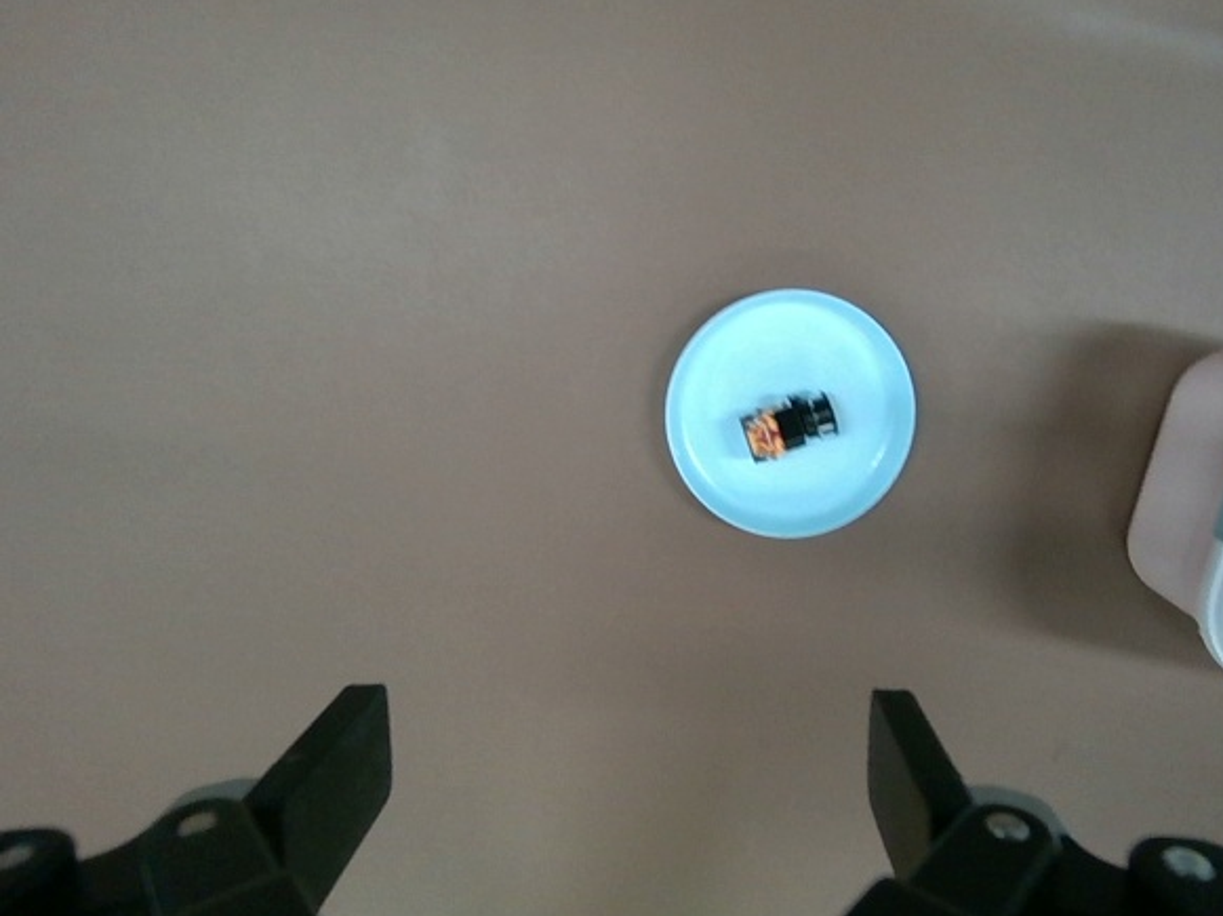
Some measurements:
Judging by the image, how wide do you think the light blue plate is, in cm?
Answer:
18.7
